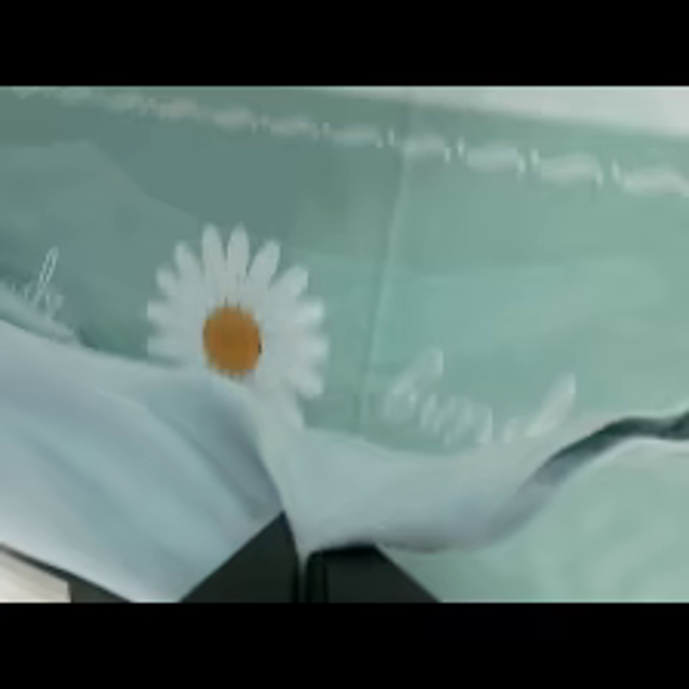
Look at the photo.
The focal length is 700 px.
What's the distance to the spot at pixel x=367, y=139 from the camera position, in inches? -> 14.0 in.
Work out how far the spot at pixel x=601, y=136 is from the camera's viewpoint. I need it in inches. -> 12.4 in.
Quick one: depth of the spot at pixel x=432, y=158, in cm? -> 34.5 cm.
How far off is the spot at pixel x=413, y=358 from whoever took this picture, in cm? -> 37.2 cm.
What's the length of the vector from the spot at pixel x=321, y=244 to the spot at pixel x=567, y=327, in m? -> 0.132 m.
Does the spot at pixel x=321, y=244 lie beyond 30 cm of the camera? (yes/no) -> Yes.
